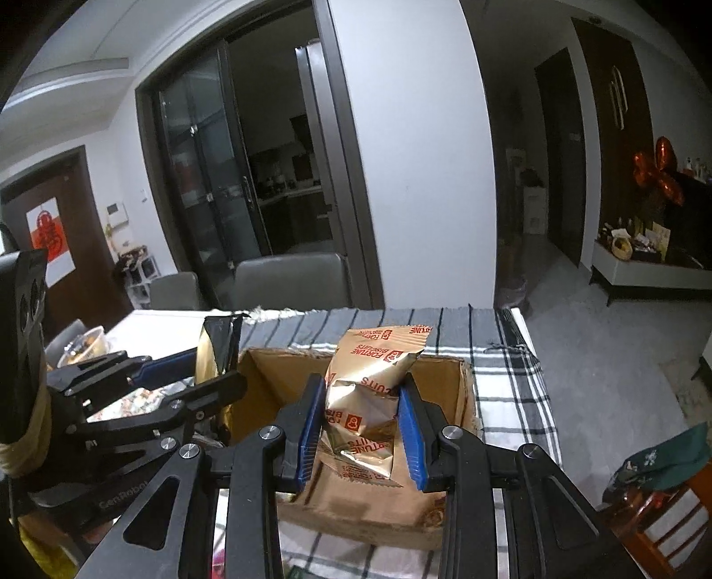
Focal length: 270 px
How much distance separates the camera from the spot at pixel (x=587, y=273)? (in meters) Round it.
The spot at pixel (x=587, y=273) appears at a camera distance of 1.8 m.
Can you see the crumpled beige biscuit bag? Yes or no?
yes
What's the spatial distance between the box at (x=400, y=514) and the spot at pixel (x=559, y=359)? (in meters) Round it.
Going straight from the box at (x=400, y=514) to the spot at pixel (x=559, y=359) covers 1.4 m.
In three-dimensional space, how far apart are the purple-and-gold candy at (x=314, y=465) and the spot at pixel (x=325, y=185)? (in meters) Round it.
The camera can't see the purple-and-gold candy from here.
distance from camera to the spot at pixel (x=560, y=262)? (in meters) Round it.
The z-distance from the camera to the spot at pixel (x=560, y=262) is 2.1 m.
